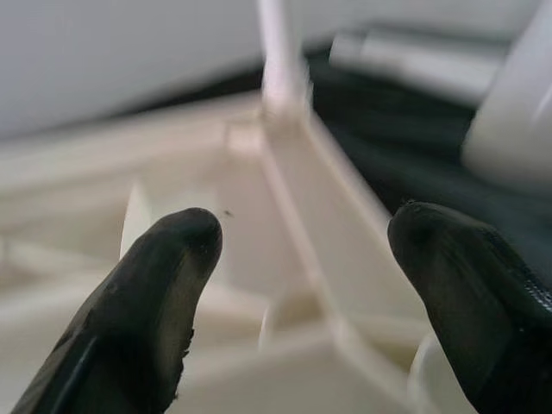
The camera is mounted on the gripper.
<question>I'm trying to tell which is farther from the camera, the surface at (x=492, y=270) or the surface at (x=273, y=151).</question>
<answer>The surface at (x=273, y=151).</answer>
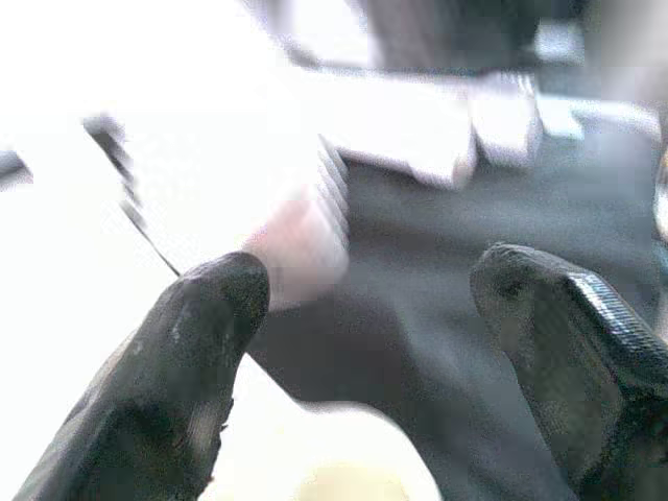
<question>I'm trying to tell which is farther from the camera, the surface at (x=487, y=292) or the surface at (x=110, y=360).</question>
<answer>The surface at (x=487, y=292).</answer>
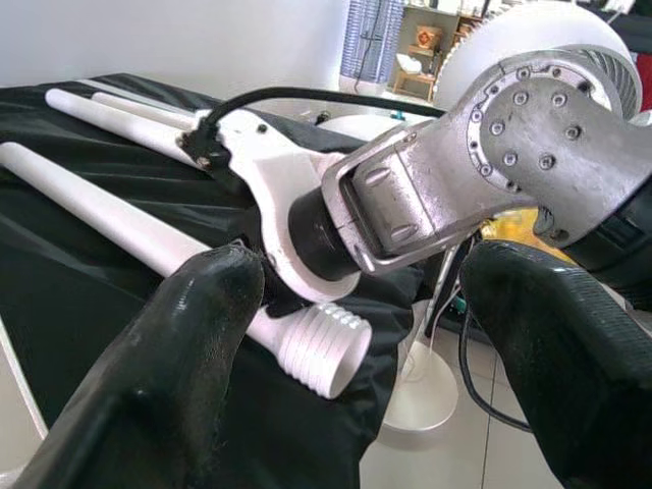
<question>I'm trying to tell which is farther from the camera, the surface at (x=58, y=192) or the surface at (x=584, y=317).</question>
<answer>The surface at (x=58, y=192).</answer>
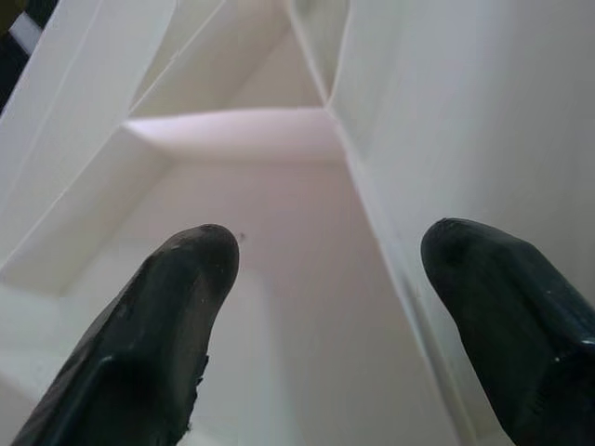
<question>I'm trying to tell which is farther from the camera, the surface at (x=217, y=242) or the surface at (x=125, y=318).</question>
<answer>The surface at (x=217, y=242).</answer>
